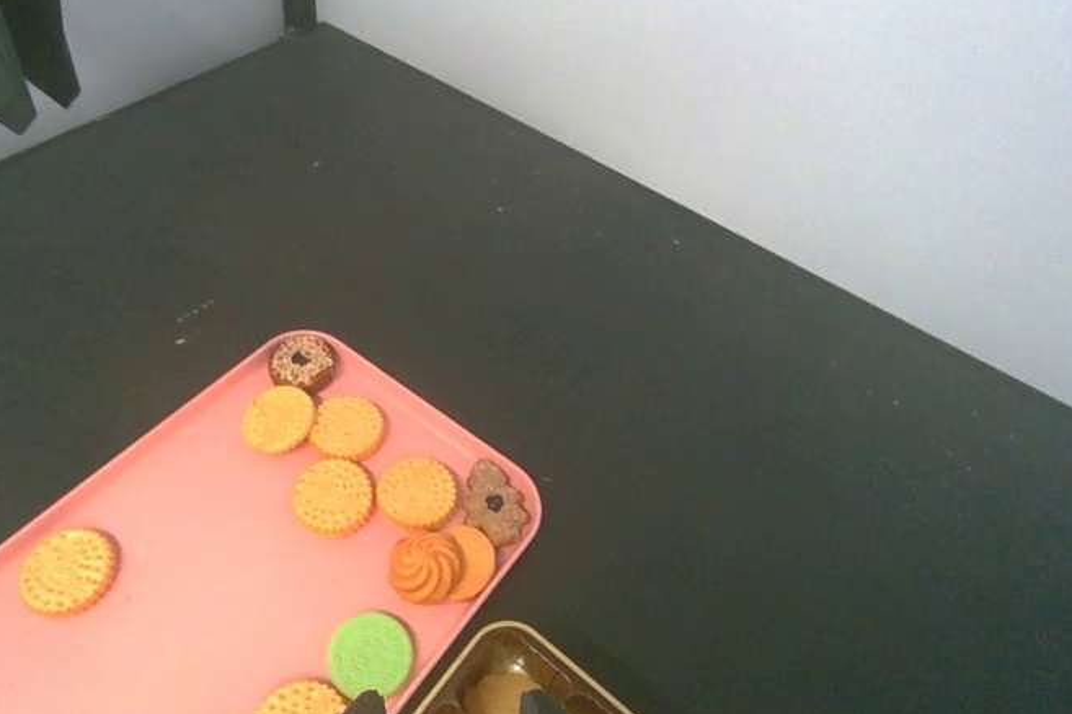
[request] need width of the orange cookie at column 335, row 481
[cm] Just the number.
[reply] 4.5
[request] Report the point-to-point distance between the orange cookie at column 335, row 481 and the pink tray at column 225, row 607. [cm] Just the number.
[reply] 9.0
